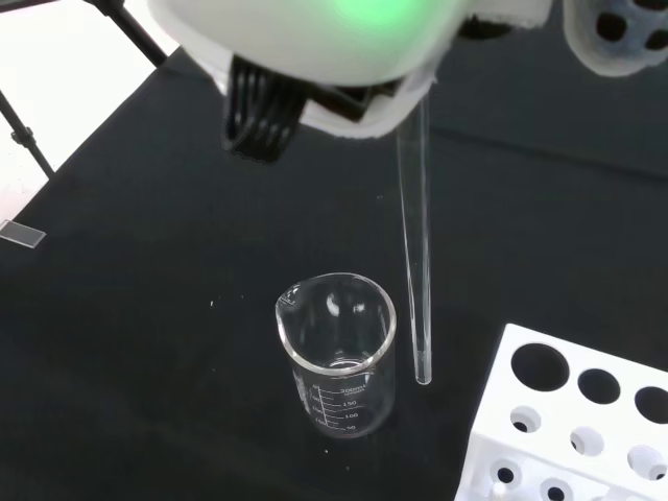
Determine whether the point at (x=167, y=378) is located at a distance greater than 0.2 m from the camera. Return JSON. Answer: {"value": true}
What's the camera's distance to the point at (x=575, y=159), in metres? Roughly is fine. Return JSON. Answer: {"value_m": 0.56}
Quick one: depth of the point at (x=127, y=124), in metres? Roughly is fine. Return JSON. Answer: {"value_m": 0.64}
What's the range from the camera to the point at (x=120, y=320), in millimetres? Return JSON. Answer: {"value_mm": 494}
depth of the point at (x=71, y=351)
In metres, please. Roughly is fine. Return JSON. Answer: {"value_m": 0.48}
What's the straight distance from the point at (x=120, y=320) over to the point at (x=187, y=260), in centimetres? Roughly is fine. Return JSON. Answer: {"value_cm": 7}
